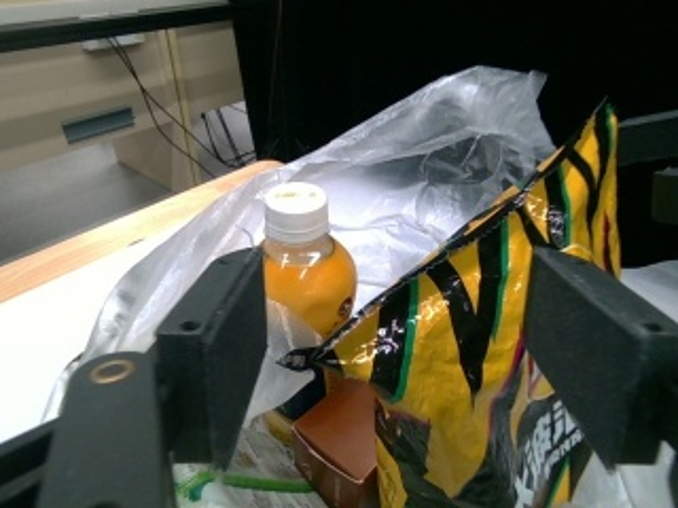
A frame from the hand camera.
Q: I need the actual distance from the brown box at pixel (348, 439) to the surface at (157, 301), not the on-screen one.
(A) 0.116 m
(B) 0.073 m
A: A
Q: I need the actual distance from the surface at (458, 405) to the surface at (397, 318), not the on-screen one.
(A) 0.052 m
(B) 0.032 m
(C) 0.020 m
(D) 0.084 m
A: B
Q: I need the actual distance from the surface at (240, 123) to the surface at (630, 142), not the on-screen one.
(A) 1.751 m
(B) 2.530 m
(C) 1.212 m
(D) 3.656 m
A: A
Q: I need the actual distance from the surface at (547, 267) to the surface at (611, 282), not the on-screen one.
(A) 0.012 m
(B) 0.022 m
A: A
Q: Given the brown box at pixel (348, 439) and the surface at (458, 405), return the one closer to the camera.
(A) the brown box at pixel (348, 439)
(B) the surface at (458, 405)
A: B
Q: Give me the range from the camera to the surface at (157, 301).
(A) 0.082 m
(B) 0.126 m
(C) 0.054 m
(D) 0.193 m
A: D
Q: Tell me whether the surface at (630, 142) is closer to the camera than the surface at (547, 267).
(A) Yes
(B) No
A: B
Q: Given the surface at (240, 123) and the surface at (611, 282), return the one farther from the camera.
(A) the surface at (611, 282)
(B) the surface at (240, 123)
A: B
